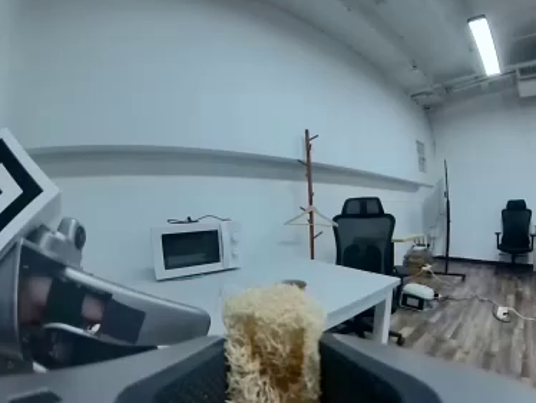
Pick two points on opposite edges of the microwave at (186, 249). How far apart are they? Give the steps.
Actual span ~ 39.4 cm
Edges: (154, 253), (238, 245)
Span in pixels = sqrt((238 - 154)**2 + (253 - 245)**2) = 84 px
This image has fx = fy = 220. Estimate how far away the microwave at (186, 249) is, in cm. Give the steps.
Depth = focal length * actual span / span in pixels = 220 * 39.4 / 84 = 103.2 cm
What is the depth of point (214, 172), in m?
1.486
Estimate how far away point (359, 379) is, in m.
0.070
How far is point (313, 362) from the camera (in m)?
0.094
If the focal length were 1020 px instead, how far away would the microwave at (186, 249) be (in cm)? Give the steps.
Depth = focal length * actual span / span in pixels = 1020 * 39.4 / 84 = 478.4 cm
